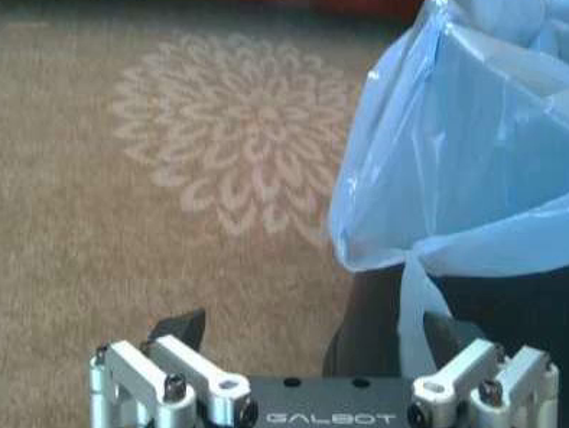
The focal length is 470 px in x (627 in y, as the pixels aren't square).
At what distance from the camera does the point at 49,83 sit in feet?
2.09

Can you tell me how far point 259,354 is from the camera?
432mm

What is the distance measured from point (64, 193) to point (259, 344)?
25.1 cm

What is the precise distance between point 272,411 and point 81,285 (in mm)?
361

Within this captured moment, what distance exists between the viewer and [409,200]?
26.3 centimetres

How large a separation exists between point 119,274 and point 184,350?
33.0 cm

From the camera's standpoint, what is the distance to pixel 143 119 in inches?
24.69

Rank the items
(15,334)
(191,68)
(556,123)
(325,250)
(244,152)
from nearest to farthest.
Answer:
1. (556,123)
2. (15,334)
3. (325,250)
4. (244,152)
5. (191,68)

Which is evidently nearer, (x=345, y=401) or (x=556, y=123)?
(x=345, y=401)

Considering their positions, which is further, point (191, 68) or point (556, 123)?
point (191, 68)

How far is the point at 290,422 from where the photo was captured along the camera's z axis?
0.413 ft

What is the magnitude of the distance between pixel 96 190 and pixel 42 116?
0.14 meters

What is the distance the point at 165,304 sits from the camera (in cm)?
44.6

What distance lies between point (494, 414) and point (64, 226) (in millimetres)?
456

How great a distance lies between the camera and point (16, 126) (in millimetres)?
566

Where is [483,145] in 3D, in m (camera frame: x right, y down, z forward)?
(0.099, -0.026, 0.230)

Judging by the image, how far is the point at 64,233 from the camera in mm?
474

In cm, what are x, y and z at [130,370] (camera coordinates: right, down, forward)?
(-4.5, 3.4, 14.1)

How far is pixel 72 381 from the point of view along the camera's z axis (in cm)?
38.1

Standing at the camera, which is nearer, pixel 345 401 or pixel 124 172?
pixel 345 401

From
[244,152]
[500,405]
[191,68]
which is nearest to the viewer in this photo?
[500,405]

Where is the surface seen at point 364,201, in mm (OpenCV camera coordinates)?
(47, -6, 276)

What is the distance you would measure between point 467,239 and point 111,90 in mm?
560
